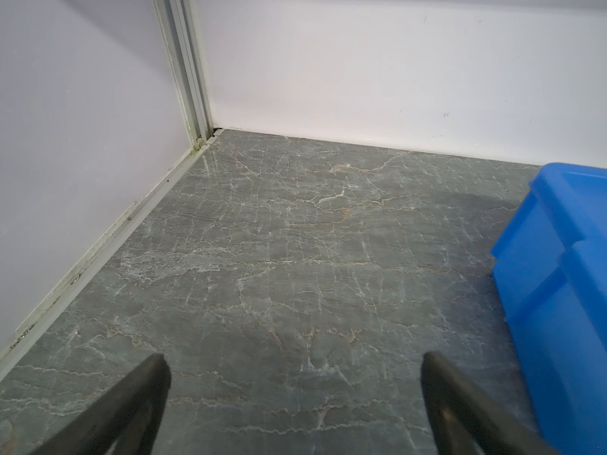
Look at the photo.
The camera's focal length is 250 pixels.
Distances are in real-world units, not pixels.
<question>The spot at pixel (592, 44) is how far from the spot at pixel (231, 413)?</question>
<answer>0.524 m</answer>
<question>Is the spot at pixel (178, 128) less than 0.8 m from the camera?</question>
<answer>yes</answer>
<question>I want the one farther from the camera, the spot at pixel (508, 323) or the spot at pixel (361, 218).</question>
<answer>the spot at pixel (361, 218)</answer>
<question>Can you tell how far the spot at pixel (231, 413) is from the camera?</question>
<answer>0.165 m</answer>
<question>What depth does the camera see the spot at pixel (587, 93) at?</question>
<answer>0.348 m</answer>
